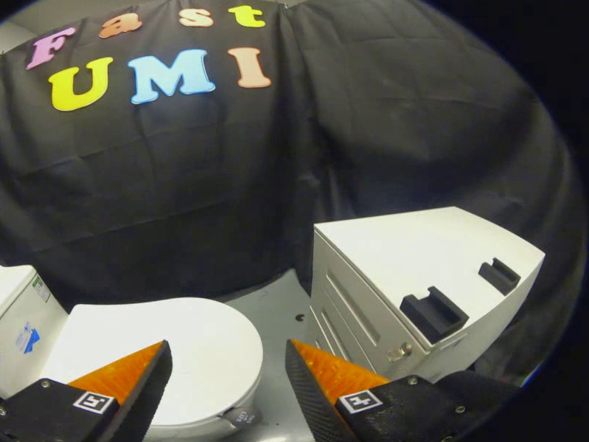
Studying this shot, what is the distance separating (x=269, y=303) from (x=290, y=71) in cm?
135.6

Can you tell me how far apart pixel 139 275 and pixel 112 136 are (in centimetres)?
73.3

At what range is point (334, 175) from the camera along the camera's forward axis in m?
1.064

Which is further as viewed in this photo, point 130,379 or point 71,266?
point 71,266

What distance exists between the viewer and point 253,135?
40.31 inches

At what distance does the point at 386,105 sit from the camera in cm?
76.0

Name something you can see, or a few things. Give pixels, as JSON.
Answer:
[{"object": "closed toilet lid", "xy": [192, 345]}]

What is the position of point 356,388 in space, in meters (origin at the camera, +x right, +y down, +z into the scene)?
(0.035, 0.085, 0.084)

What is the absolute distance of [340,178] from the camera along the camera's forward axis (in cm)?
102.1

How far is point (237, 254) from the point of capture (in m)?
1.148

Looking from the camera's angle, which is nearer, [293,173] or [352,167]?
[352,167]

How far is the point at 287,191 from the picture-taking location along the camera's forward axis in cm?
119.8

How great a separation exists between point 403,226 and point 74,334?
75.0 cm

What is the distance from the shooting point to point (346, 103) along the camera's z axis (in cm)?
86.9

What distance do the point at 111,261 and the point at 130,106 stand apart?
795mm

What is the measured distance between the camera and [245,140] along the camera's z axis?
1.012m

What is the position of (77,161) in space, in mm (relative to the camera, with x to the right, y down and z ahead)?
(-848, -321, 660)

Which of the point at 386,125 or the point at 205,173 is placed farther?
the point at 205,173
